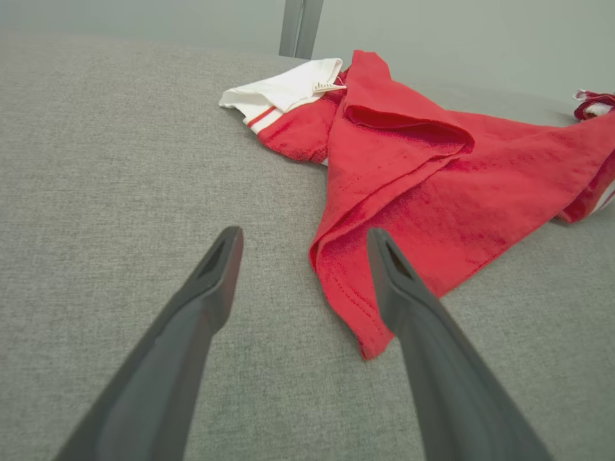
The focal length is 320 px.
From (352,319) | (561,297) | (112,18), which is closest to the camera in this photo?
(352,319)

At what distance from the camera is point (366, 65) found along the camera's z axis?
1.053 ft

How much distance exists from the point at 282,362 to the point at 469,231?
0.466ft

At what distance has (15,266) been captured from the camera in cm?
14.0

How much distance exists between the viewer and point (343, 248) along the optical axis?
0.613 feet

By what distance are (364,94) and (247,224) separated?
16.9 centimetres

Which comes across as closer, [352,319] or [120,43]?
[352,319]

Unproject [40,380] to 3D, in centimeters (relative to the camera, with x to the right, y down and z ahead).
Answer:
(-10.8, 6.1, 11.9)

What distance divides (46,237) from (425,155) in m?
0.233

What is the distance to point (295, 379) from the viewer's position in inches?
5.71

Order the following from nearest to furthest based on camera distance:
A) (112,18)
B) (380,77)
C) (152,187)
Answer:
(152,187) < (380,77) < (112,18)

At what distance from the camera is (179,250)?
6.50 inches

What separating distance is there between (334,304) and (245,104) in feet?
0.582

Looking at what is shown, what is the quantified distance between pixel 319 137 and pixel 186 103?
4.65 inches

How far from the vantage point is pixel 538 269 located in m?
0.221

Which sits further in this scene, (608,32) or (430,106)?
(608,32)

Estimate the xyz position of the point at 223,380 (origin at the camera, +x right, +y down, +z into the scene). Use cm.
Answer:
(-3.7, 6.6, 13.7)

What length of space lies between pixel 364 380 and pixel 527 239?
0.173 meters

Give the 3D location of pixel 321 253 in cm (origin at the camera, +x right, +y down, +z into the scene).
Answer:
(0.8, 1.3, 17.6)

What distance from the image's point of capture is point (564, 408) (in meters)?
0.171

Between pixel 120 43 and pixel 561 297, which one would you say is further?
pixel 120 43

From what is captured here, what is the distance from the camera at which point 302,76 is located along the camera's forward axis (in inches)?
11.62

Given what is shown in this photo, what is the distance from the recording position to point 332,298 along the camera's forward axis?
16.5cm
